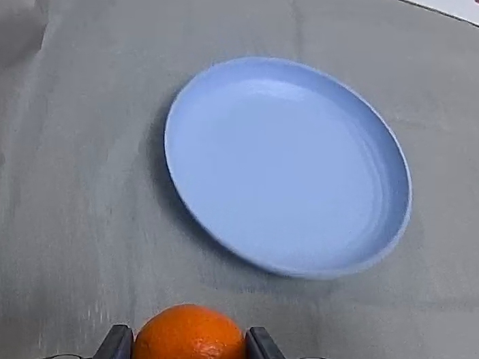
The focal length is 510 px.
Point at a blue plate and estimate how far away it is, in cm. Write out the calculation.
Position in the image: (280, 158)
Edges: (179, 94), (396, 242)
Span in the image = √((396 - 179)² + (242 - 94)²) = 263 px
Real span ≈ 19.6 cm
Depth = focal length · real span / span in the image = 510 · 19.6 / 263 = 38.0 cm
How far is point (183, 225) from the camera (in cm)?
34.6
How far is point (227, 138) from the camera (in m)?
0.385
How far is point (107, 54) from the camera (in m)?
0.418
